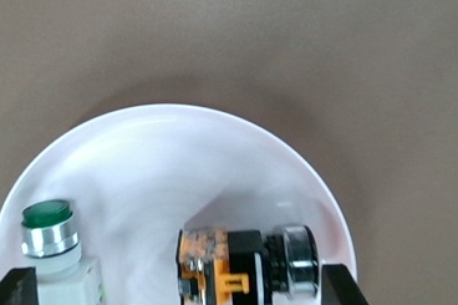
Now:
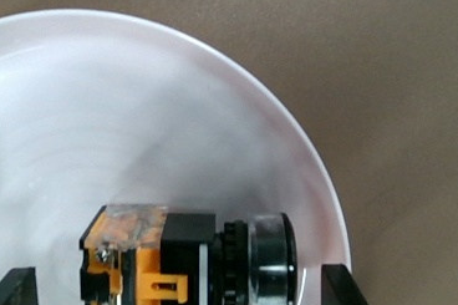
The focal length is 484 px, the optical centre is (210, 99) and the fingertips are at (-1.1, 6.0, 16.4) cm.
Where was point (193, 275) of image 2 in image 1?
[252, 273]
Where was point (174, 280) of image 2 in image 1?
[239, 278]
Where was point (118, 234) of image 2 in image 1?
[198, 251]
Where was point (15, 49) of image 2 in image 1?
[109, 130]
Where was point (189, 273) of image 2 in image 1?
[249, 272]
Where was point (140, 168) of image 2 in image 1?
[201, 201]
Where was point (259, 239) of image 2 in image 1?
[292, 245]
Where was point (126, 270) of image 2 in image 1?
[207, 274]
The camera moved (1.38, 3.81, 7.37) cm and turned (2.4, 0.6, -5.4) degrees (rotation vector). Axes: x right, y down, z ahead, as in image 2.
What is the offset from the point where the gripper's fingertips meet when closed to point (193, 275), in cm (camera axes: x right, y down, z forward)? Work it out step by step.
Same point in image 1: (252, 273)
Lens distortion: small
With the camera's turn undone = (252, 273) rotated by (-2.4, -0.6, 5.4) degrees = (230, 299)
Shift in x = 230 − 193 = 37 px
Pixels from centre = 230 − 210 = 20 px
Depth = (focal length × move right − pixels from centre × move ahead) / shift = (484 × 1.38 − 20 × 7.37) / 37 = (667.92 − 147.4) / 37 = 520.52 / 37 = 14.1 cm
Right of the camera = (x − centre x) × depth / focal length = (193 − 210) × 14.1 / 484 = -0.5 cm
Down from the camera = (y − centre y) × depth / focal length = (275 − 99) × 14.1 / 484 = 5.1 cm
From the fingertips = (right, down, depth) − fingertips = (-0.5, 5.1, 14.1) − (-1.1, 6.0, 16.4) = (0.6, -0.9, -2.3) cm
Would the fingertips close on that exact spot? maybe
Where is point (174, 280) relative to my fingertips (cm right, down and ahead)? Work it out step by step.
Same point in image 1: (239, 278)
Lens distortion: small
With the camera's turn undone = (239, 278) rotated by (-2.4, -0.6, 5.4) degrees = (216, 303)
Shift in x = 216 − 174 = 42 px
Pixels from centre = 216 − 210 = 6 px
Depth = (focal length × move right − pixels from centre × move ahead) / shift = (484 × 1.38 − 6 × 7.37) / 42 = (667.92 − 44.22) / 42 = 623.7 / 42 = 14.9 cm
Right of the camera = (x − centre x) × depth / focal length = (174 − 210) × 14.9 / 484 = -1.1 cm
Down from the camera = (y − centre y) × depth / focal length = (280 − 99) × 14.9 / 484 = 5.6 cm
From the fingertips = (right, down, depth) − fingertips = (-1.1, 5.6, 14.9) − (-1.1, 6.0, 16.4) = (0.0, -0.4, -1.5) cm
Would the fingertips close on that exact spot? yes
